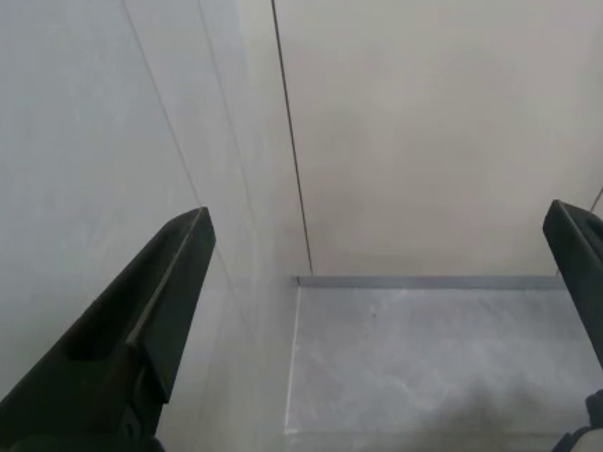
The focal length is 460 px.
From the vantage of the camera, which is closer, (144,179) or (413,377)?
(144,179)

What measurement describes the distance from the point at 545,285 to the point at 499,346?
16.2cm

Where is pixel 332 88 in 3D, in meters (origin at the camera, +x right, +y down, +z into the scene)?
(0.032, -0.136, 0.453)

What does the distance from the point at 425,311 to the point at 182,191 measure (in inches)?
24.43

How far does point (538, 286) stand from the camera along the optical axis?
80.2cm

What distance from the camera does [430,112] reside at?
0.470 meters

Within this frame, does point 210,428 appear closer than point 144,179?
No

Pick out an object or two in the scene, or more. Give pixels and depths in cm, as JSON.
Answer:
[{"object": "grey floor", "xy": [433, 360], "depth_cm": 73.6}]

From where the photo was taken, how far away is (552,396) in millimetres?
673

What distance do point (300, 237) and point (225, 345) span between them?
0.274 meters

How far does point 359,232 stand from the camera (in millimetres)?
628

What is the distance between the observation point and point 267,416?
22.11 inches

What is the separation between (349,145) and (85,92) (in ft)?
1.169

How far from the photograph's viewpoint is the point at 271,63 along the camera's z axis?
1.424ft

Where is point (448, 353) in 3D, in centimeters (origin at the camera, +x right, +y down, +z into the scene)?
(24.9, 21.6, 74.0)

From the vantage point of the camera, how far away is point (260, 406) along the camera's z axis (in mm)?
515

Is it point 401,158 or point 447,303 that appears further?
point 447,303

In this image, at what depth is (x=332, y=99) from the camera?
1.519 feet
